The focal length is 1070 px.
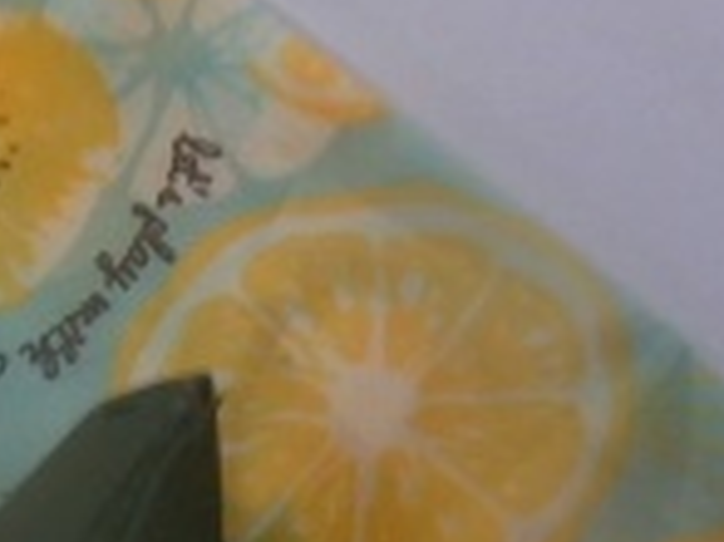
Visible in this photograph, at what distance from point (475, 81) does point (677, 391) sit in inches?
2.07

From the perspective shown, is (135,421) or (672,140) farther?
(672,140)

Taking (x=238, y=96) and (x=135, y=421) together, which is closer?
(x=135, y=421)

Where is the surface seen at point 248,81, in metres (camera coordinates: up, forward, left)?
(0.022, 0.130, 0.013)

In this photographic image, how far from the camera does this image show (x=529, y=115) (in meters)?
0.132

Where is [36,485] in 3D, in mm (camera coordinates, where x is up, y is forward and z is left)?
(-15, 74, 22)

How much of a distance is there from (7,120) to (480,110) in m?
0.055

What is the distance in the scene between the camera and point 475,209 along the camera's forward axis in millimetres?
115

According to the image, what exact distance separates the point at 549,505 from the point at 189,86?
2.61 inches

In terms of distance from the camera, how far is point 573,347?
0.103 meters

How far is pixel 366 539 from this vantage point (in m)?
0.096

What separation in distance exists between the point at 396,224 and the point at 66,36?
5.0 centimetres

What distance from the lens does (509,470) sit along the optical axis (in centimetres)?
9.7

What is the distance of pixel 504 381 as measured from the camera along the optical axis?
10.2cm

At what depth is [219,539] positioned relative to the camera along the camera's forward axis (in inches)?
3.68

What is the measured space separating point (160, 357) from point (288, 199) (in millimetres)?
22

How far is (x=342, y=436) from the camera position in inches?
4.02

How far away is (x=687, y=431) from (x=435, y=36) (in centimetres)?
6.5

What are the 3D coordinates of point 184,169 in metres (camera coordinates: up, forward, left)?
(0.011, 0.124, 0.019)

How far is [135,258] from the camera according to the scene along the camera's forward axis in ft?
0.387
